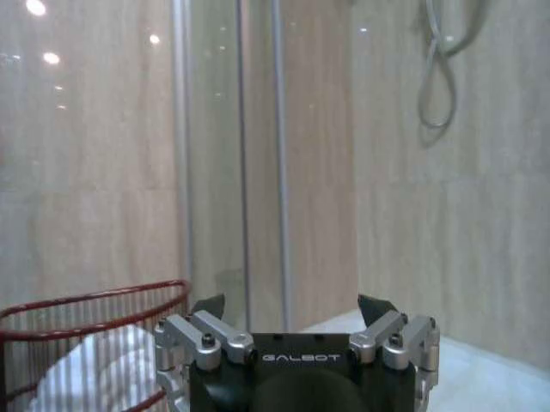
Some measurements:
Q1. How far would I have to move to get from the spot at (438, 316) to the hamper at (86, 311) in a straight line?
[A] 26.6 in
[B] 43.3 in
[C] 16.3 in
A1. B

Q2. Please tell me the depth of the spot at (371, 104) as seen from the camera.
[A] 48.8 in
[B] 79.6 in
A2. A

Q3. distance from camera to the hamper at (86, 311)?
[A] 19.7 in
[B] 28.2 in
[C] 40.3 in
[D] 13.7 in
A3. B

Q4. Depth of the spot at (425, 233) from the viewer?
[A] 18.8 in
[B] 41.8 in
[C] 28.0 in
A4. B

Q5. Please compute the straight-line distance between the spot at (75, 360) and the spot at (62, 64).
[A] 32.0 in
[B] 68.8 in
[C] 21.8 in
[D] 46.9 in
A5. C

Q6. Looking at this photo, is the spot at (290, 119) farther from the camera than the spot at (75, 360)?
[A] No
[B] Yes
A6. B

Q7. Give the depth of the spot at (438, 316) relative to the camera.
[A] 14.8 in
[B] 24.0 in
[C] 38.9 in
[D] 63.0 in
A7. C

